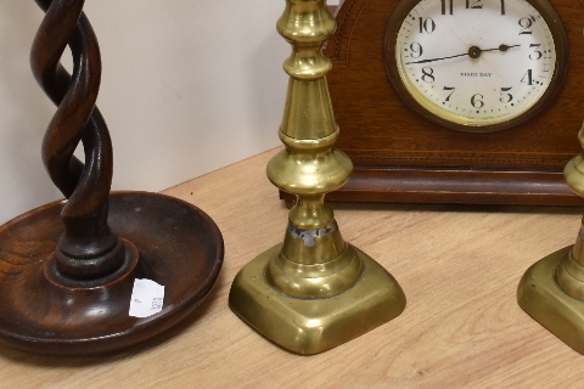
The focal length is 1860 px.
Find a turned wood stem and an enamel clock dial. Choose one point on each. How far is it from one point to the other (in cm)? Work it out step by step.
Turned wood stem: pixel (61, 17), depth ≈ 85.6 cm
Enamel clock dial: pixel (475, 50), depth ≈ 96.4 cm
Gap in the image plane ≈ 19.2 cm
Depth gap = 96.4 - 85.6 = 10.8 cm
Total distance = √(gap in the image plane² + depth gap²) = √(19.2² + 10.8²) = 22.0 cm
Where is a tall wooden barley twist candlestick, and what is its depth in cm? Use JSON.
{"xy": [94, 223], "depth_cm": 89.6}
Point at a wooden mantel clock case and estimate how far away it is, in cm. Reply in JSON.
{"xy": [475, 66], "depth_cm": 96.9}
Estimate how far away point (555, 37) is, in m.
0.961
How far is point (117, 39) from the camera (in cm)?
97.9
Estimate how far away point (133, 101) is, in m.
0.997
